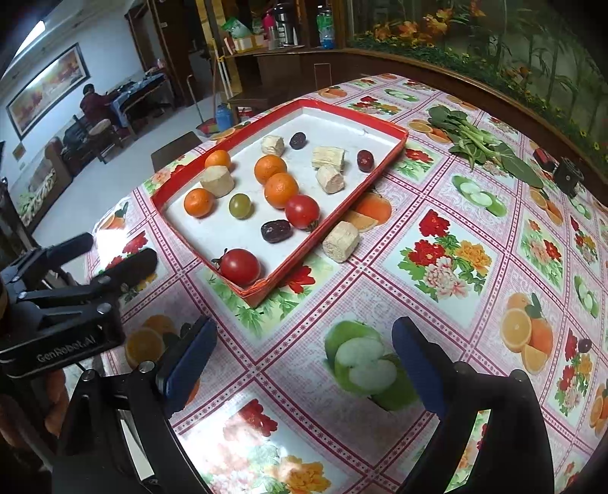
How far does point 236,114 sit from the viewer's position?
1357 millimetres

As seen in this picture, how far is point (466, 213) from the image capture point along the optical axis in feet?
0.708

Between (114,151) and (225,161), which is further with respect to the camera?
(114,151)

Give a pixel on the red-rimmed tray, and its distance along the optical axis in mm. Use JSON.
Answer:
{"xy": [344, 207], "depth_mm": 203}

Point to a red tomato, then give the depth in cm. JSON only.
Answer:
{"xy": [302, 211], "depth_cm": 20.5}

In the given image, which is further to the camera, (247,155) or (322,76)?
(322,76)

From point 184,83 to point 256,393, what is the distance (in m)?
3.971

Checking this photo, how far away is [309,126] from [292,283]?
267mm

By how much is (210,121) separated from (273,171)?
2.311 m

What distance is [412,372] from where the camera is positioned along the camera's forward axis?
83 millimetres

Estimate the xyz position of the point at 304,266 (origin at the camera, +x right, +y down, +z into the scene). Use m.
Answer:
(0.002, 0.012, 0.204)

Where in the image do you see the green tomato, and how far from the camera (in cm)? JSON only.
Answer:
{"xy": [240, 205], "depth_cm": 22.5}

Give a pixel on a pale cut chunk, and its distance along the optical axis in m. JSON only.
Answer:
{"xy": [341, 241], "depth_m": 0.188}

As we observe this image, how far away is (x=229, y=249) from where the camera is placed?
0.717 ft

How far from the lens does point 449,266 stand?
0.612 ft

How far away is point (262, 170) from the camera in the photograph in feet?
0.777

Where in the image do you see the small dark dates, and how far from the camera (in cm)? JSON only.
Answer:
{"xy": [276, 230], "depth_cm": 20.8}

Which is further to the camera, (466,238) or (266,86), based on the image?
(266,86)

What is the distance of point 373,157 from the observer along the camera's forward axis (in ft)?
0.911

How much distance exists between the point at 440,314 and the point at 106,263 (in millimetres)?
377

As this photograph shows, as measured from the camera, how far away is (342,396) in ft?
0.467

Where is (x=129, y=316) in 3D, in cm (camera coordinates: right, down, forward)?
(-17.4, 6.4, 18.2)
